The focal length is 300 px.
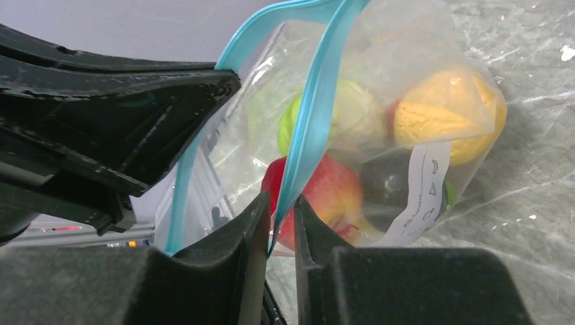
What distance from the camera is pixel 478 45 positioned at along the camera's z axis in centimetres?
28.1

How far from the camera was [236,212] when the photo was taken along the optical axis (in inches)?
20.32

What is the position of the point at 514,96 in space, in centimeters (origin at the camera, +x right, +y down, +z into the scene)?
(19.6, -5.7, 25.8)

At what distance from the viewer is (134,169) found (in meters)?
0.154

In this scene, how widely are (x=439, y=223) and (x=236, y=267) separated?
0.904 feet

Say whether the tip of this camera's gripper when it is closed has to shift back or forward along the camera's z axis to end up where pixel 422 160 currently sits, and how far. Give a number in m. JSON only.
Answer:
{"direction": "forward", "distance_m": 0.040}

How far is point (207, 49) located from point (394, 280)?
53.4 centimetres

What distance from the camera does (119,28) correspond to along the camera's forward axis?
16.26 inches

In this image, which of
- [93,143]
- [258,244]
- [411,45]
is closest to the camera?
[258,244]

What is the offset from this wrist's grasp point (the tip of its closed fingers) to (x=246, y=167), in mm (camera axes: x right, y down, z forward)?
(-74, -8, 360)

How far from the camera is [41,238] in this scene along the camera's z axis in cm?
57.6

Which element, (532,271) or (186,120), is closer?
(186,120)

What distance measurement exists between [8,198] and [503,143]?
0.335 m

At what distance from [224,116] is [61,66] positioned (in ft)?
1.491

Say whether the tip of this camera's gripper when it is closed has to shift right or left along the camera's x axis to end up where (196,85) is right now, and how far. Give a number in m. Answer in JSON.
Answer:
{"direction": "left", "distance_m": 0.045}

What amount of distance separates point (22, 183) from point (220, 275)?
113 millimetres

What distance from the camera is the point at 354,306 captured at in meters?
0.030

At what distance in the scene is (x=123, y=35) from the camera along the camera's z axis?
42.1 centimetres

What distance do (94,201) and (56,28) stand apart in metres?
0.369

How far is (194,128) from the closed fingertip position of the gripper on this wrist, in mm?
67

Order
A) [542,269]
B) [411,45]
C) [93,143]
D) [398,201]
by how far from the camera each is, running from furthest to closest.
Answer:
1. [411,45]
2. [542,269]
3. [398,201]
4. [93,143]

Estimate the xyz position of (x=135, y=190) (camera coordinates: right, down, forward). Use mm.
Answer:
(-86, 16, 159)

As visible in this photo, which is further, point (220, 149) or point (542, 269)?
point (220, 149)

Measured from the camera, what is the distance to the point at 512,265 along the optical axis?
24.8cm

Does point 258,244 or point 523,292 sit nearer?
point 258,244

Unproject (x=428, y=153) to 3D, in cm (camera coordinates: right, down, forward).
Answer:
(8.9, -0.5, 19.1)

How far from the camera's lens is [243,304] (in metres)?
0.076
